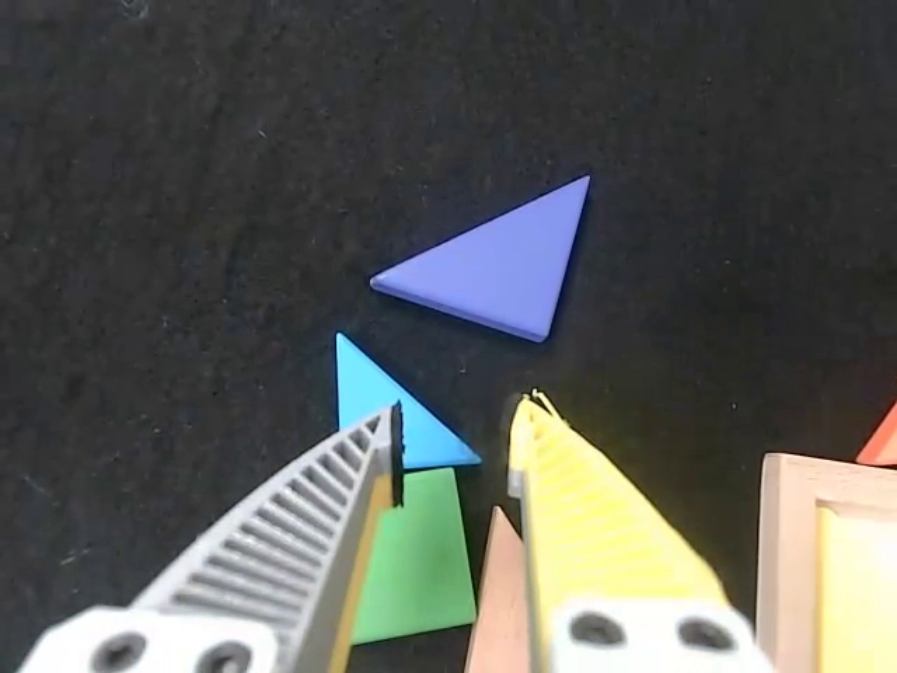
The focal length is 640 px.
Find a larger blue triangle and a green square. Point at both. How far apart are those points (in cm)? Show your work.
Larger blue triangle: pixel (494, 276), depth ≈ 16.5 cm
Green square: pixel (418, 588), depth ≈ 14.5 cm
Offset across the image ≈ 7.5 cm
Depth offset = 16.5 − 14.5 = 2.0 cm
Distance = √(offset across the image² + depth offset²) = √(7.5² + 2.0²) = 7.8 cm
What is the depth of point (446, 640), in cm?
15.1
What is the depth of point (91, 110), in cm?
17.4
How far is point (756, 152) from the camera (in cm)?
18.8
